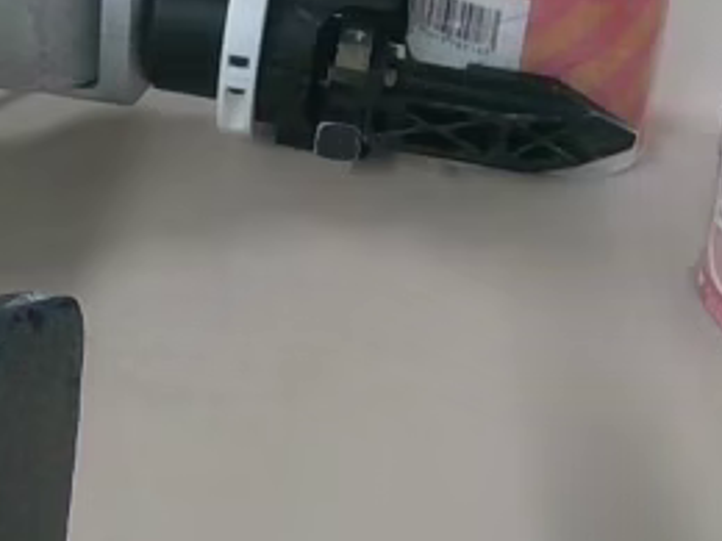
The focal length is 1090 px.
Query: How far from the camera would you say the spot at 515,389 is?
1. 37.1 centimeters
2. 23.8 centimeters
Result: 2
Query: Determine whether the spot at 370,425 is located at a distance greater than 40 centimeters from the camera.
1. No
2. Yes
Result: 1
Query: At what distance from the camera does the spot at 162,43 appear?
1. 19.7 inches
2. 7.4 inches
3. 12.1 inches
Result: 3
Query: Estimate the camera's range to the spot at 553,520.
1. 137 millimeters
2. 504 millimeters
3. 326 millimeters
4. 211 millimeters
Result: 4
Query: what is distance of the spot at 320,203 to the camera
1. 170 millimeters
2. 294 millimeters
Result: 2
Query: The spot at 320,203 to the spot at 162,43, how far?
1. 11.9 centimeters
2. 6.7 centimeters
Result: 2
